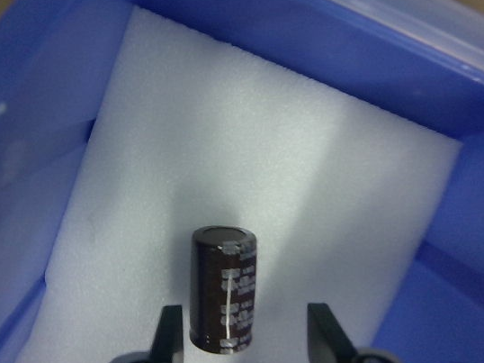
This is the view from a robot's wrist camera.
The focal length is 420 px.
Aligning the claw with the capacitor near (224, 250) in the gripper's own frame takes 0.7 centimeters left and 2.4 centimeters up.
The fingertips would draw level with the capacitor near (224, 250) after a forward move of 2.1 centimeters.
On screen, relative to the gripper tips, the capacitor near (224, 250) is higher.
